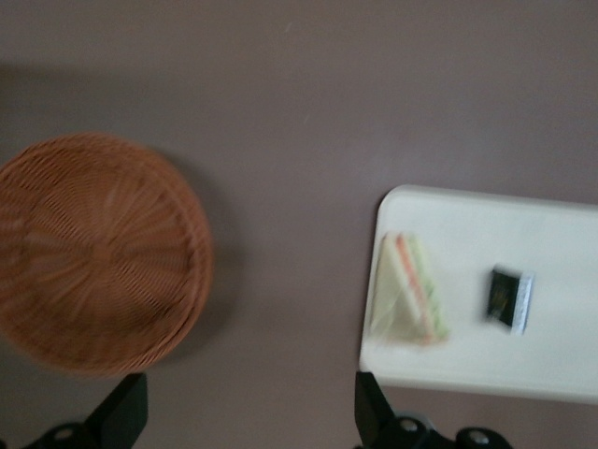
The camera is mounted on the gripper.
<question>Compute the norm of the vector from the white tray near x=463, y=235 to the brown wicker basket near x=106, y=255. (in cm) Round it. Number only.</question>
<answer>48</answer>
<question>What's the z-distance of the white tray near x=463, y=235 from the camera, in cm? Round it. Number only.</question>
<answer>49</answer>
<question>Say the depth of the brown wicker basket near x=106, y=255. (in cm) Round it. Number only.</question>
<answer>47</answer>
